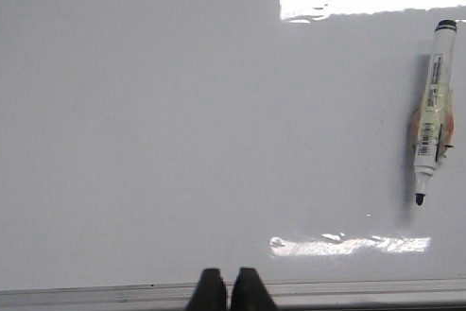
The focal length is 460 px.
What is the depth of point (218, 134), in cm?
35.0
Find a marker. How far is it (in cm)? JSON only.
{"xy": [433, 119], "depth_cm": 32.5}
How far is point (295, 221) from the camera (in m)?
0.334
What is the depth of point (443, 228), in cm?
33.2
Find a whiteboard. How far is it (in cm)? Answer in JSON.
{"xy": [139, 124], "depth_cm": 35.2}
